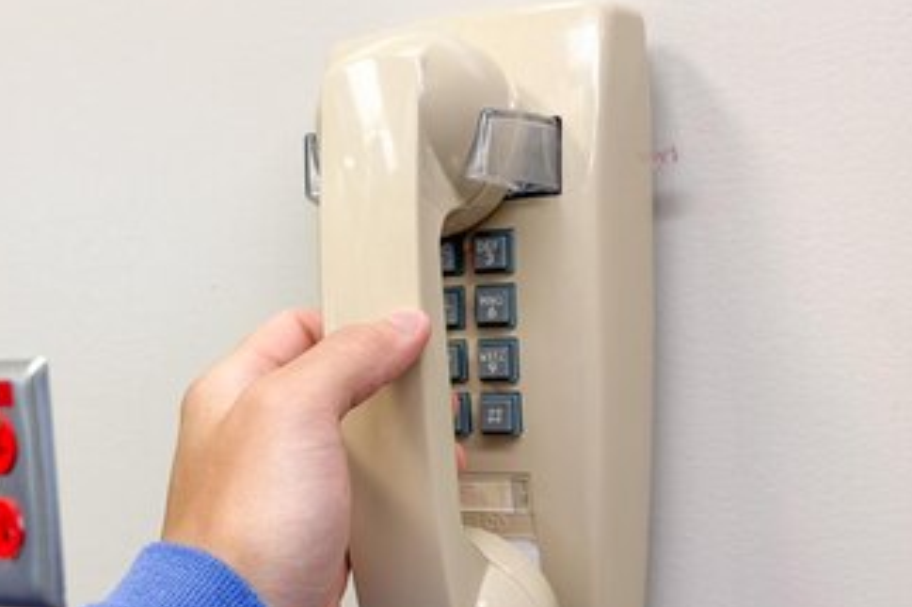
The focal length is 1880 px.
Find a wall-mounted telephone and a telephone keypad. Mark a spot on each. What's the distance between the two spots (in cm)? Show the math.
Wall-mounted telephone: at (506, 357), depth ~ 63.2 cm
Telephone keypad: at (492, 348), depth ~ 63.5 cm
Gap across the image ~ 0.5 cm
Depth gap = 63.5 - 63.2 = 0.3 cm
Distance = sqrt(gap across the image**2 + depth gap**2) = sqrt(0.5**2 + 0.3**2) = 0.6 cm
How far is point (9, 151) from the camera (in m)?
0.794
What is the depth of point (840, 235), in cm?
61.5
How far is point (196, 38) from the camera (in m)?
0.738
